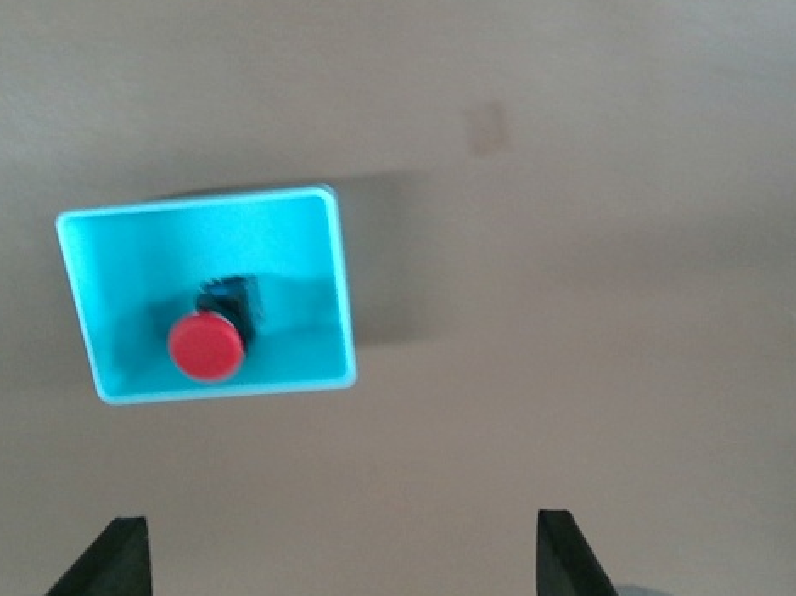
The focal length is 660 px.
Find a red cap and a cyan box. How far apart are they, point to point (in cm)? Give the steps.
Red cap: pixel (204, 340), depth ~ 34.4 cm
Cyan box: pixel (140, 260), depth ~ 41.1 cm
Gap across the image ~ 7.4 cm
Depth gap = 41.1 - 34.4 = 6.7 cm
Distance = sqrt(gap across the image**2 + depth gap**2) = sqrt(7.4**2 + 6.7**2) = 10.0 cm
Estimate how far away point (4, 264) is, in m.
0.414
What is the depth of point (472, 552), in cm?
47.1
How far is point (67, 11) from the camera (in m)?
0.371
